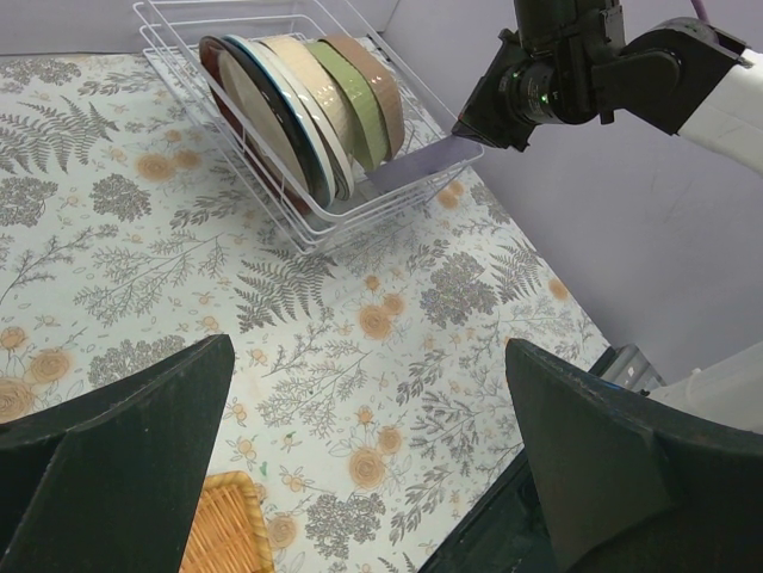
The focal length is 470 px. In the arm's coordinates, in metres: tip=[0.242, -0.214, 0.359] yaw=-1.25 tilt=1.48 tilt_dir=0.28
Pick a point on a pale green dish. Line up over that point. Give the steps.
Pale green dish: pixel (370, 128)
Spot straight below the gripper: (192, 507)
Gap right in the picture ~ 0.078 m
Gap up in the picture ~ 0.356 m
Picture right, in the arm's axes = (cos(yaw), sin(yaw)) = (cos(-1.25), sin(-1.25)) = (0.315, -0.949)
Picture up, in the arm's axes = (-sin(yaw), cos(yaw)) = (0.949, 0.315)
Move = gap right * picture right + gap up * picture up = 0.078 * (0.315, -0.949) + 0.356 * (0.949, 0.315) = (0.362, 0.038) m
New position = tip + move = (0.242, -0.214) + (0.362, 0.038) = (0.604, -0.176) m
Length of the move = sqrt(0.362**2 + 0.038**2) = 0.364 m
Lined up before the move (within 0.02 m)? 0.364 >= 0.02, so no
